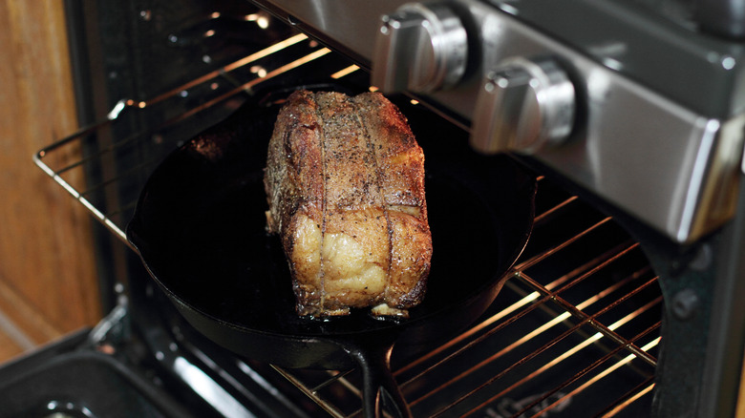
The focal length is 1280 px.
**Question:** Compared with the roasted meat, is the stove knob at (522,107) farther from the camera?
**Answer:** no

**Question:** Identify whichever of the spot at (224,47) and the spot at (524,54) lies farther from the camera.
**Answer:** the spot at (224,47)

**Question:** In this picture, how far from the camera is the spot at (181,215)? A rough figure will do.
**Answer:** 40 in

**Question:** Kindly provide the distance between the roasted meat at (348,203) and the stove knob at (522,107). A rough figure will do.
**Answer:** 11 in

